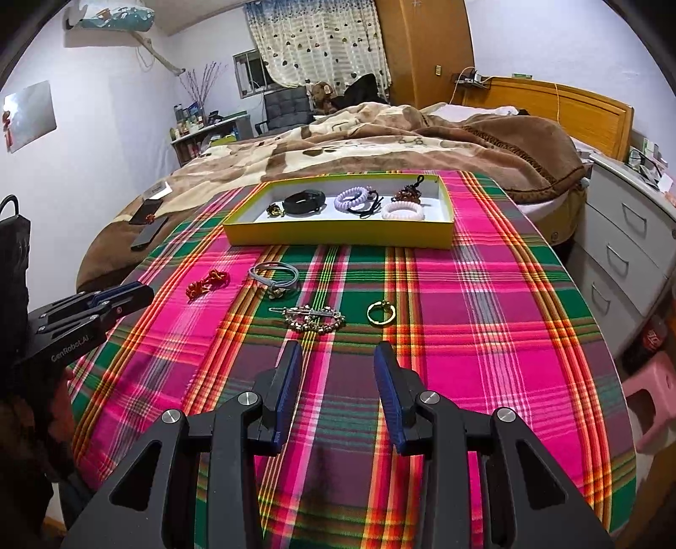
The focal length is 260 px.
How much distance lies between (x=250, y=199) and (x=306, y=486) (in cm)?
37.0

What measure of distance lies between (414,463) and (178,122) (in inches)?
119.35

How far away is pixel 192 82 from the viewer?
1811 millimetres

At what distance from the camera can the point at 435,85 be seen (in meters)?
1.457

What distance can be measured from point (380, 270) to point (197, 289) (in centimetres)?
19.6

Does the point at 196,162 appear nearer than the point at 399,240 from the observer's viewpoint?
No

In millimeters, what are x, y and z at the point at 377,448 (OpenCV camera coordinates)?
(24, 95, 127)

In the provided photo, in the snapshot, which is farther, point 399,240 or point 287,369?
point 399,240

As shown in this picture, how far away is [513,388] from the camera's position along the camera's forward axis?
13.5 cm

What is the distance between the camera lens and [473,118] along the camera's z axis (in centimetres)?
87.6

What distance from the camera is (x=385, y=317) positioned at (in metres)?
0.203

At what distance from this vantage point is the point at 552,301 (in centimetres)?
18.0

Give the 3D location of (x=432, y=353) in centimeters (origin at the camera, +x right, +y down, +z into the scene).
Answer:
(6.8, 5.0, 17.2)

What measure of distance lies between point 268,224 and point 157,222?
592mm

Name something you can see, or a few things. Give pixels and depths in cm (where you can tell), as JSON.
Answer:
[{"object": "gold ring", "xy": [380, 313]}, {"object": "silver beaded clip", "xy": [312, 318], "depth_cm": 21.3}, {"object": "yellow tray", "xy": [338, 239], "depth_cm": 28.3}, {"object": "pale pink spiral tie", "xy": [402, 210]}, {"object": "black band", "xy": [303, 202]}, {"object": "lilac spiral tie", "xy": [354, 199]}]

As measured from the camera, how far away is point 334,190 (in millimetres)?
396

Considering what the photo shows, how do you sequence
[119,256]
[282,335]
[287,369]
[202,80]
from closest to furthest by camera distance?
1. [287,369]
2. [282,335]
3. [119,256]
4. [202,80]

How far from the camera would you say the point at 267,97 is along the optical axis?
206.0 centimetres
